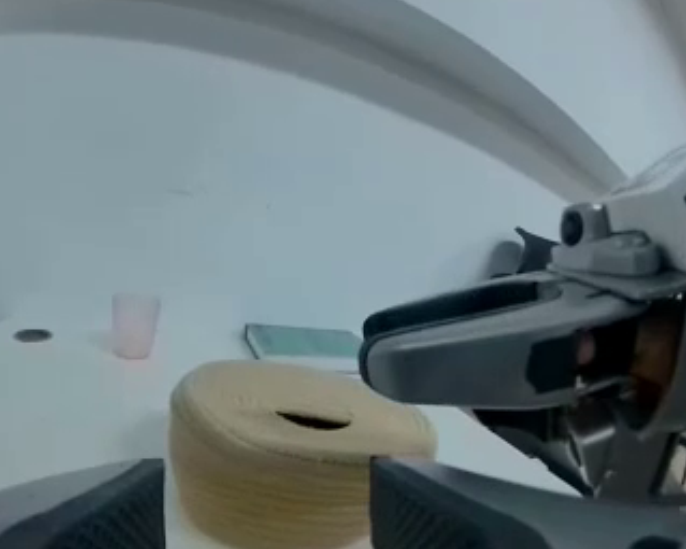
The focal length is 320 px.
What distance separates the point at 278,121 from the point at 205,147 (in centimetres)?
15.7

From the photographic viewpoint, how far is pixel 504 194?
3.103 ft

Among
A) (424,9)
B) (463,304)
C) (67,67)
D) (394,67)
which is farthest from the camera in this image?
(394,67)

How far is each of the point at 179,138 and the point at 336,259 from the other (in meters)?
0.410

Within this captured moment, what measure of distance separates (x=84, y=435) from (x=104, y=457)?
41 mm

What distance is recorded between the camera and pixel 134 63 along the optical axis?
46.9 centimetres

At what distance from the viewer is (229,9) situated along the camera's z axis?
53.1cm

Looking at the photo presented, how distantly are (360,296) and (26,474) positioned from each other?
0.687 metres

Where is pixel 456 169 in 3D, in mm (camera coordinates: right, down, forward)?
(303, -275, 845)

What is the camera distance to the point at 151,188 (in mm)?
524

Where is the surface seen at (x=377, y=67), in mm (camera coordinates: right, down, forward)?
(94, -474, 698)

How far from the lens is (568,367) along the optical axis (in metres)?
0.097

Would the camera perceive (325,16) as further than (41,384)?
Yes

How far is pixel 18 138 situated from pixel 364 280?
2.572 feet

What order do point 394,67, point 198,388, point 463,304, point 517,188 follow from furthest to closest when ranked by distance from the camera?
1. point 517,188
2. point 394,67
3. point 198,388
4. point 463,304

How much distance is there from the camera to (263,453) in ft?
0.593

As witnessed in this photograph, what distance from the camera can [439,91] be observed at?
0.786 metres

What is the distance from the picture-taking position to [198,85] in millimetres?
533

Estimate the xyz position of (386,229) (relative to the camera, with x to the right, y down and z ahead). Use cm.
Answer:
(10.1, -10.6, 77.0)

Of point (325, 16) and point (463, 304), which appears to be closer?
point (463, 304)

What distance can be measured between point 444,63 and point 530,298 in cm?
78.9

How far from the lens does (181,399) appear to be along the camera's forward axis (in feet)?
0.665

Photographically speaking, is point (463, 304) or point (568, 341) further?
point (463, 304)
